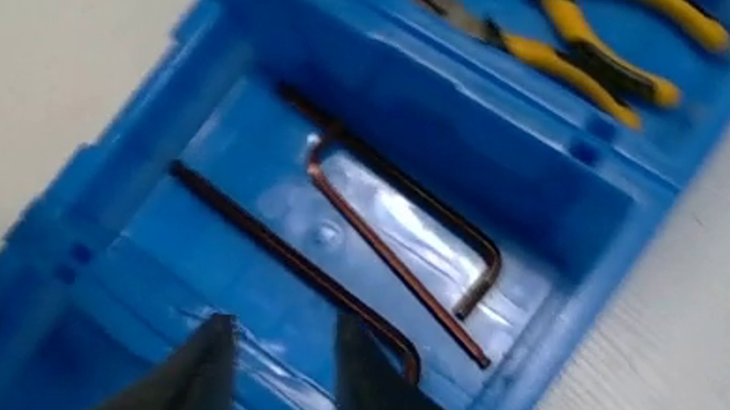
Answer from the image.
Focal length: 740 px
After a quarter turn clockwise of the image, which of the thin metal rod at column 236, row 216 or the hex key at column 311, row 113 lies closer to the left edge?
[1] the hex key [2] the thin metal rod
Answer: 2
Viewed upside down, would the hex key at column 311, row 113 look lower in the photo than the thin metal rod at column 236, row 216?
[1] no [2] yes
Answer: 2
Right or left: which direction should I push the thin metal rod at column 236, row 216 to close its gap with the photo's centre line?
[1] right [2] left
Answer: 1
